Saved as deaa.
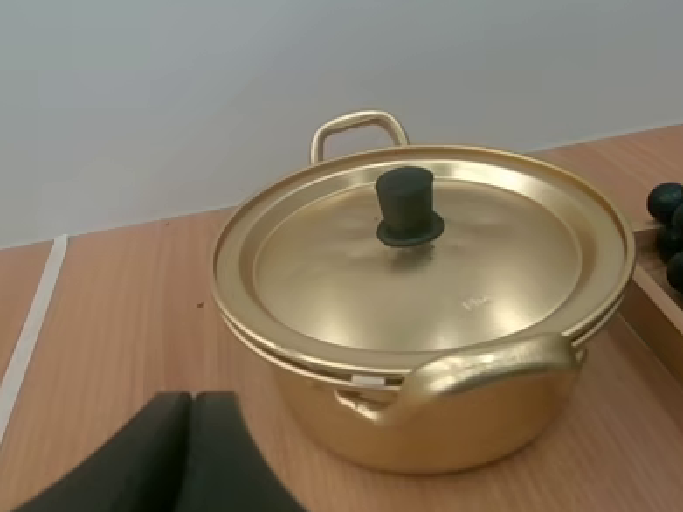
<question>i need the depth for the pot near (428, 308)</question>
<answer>25.1 cm.</answer>
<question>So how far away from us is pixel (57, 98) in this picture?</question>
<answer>43.3 cm.</answer>
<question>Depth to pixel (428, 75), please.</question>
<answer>46.8 cm.</answer>
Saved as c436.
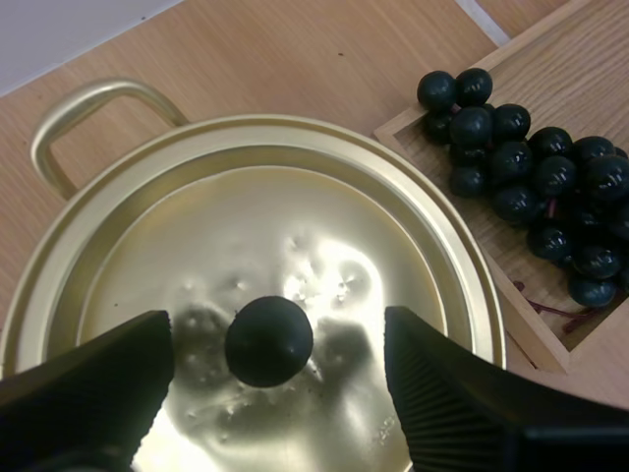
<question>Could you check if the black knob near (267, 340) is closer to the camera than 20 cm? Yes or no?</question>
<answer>Yes.</answer>
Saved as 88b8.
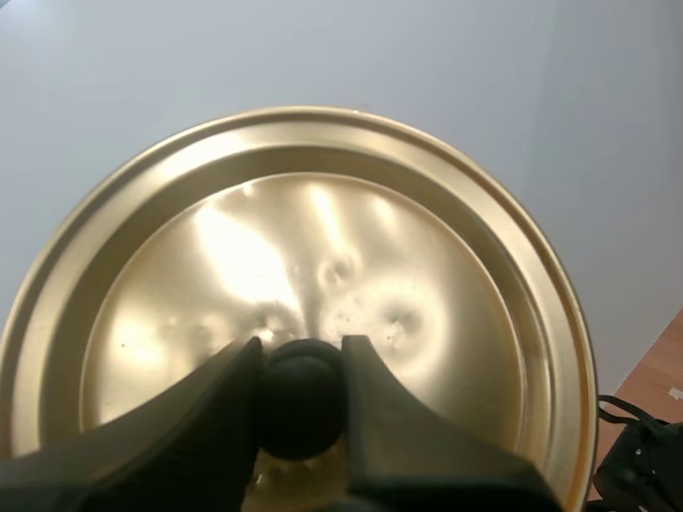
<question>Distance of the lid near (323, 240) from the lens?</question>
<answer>15.8 cm.</answer>
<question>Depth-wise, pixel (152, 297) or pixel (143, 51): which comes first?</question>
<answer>Pixel (152, 297).</answer>
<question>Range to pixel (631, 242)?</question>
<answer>59.3 cm.</answer>
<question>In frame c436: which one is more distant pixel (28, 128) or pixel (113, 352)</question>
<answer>Pixel (28, 128).</answer>
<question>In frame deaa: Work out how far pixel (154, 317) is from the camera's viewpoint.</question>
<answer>39.1 cm.</answer>
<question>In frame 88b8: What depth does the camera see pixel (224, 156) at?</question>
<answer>15.5 cm.</answer>
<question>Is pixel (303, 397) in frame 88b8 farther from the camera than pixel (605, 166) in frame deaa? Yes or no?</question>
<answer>No.</answer>
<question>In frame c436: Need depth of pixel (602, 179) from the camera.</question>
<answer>17.0 cm.</answer>
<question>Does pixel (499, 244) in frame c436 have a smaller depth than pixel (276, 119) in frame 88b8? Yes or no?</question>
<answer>No.</answer>
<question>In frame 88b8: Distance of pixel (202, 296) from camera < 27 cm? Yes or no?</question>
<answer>Yes.</answer>
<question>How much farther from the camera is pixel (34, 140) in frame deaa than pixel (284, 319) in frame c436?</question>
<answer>33.6 cm.</answer>
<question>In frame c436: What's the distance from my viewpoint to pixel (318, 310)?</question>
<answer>13.5 cm.</answer>
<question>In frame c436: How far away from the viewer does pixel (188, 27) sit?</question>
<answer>23.9 cm.</answer>
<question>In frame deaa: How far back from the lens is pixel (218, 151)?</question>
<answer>47.2 cm.</answer>
